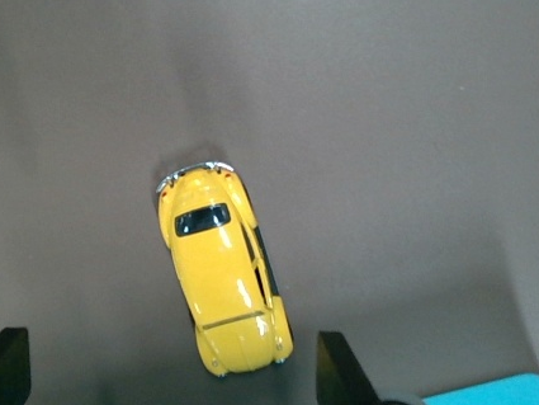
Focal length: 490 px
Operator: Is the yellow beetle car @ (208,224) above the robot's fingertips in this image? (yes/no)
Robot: Yes.
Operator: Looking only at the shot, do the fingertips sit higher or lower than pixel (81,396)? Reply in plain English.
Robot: In the shot, the fingertips appear higher than pixel (81,396).
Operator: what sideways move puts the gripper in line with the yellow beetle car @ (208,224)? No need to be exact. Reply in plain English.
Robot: The left/right gap between the gripper fingers and the yellow beetle car @ (208,224) measures 11 mm right.
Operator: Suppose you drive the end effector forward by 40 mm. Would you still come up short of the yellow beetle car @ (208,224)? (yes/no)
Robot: yes
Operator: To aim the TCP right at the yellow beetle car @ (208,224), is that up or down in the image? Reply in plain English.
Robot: To face the yellow beetle car @ (208,224) head-on, the arm should shift in its camera frame up.
